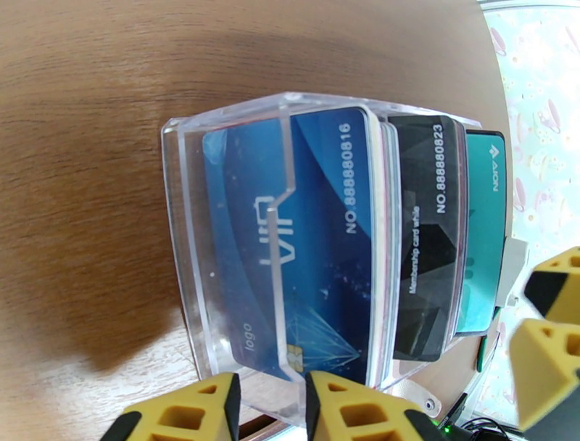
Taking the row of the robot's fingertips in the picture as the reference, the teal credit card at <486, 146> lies above it.
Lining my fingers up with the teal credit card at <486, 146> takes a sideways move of 0.081 metres right.
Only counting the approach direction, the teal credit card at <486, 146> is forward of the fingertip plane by 0.042 metres.
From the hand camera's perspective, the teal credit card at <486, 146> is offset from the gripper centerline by 0.069 metres up.
